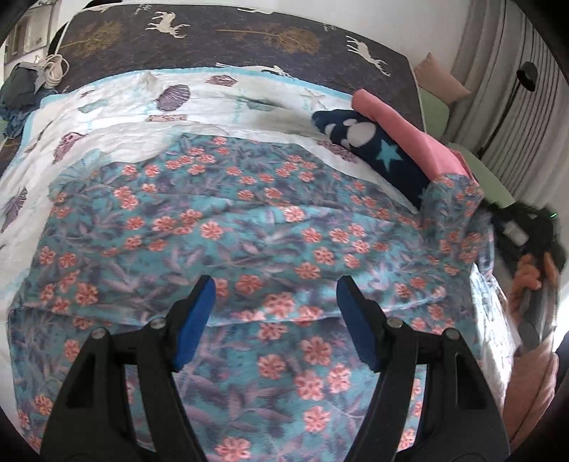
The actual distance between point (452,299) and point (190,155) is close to 357 mm.
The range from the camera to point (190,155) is 252 mm.
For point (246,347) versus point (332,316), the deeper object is point (332,316).
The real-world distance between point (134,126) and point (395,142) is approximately 460 mm.
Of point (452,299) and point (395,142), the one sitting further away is point (395,142).
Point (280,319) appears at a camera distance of 135 mm.
